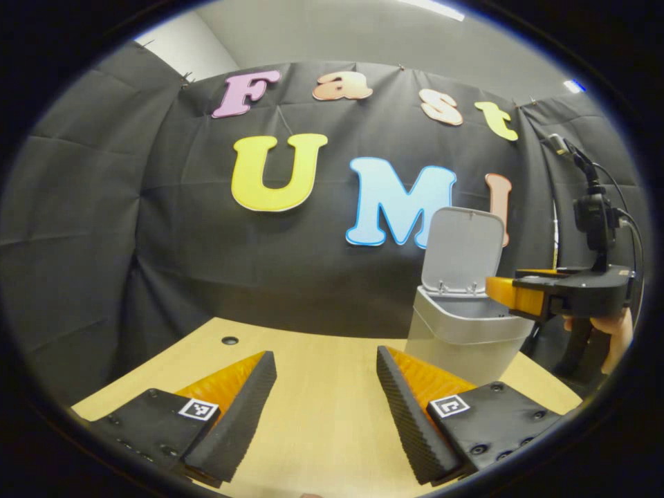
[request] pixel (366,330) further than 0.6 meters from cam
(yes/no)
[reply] Yes.
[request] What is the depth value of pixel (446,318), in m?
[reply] 0.311 meters.
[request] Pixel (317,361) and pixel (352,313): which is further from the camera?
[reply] Pixel (352,313).
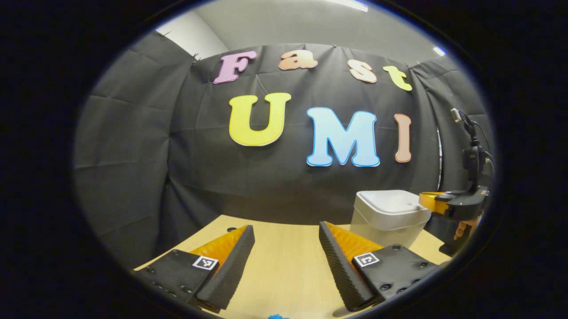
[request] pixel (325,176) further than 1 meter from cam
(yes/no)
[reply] No.
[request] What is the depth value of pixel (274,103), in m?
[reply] 0.734 meters.
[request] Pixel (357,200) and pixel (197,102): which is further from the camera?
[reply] Pixel (197,102).
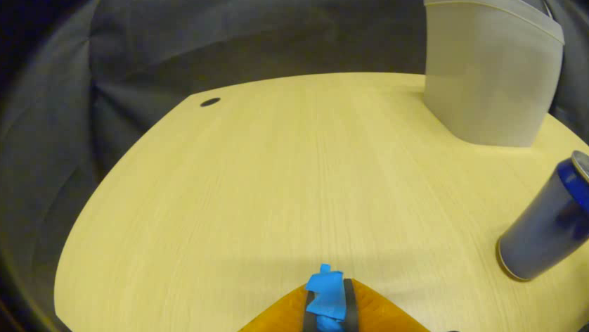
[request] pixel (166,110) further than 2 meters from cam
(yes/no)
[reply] No.
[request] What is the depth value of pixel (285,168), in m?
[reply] 0.270 meters.
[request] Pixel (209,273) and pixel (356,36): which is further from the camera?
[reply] Pixel (356,36).
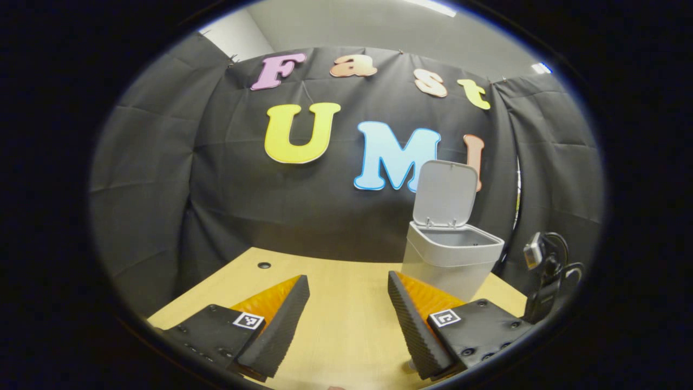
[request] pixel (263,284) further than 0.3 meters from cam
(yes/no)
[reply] Yes.
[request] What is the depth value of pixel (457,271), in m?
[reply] 0.281 meters.
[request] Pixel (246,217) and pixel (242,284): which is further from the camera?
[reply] Pixel (246,217).
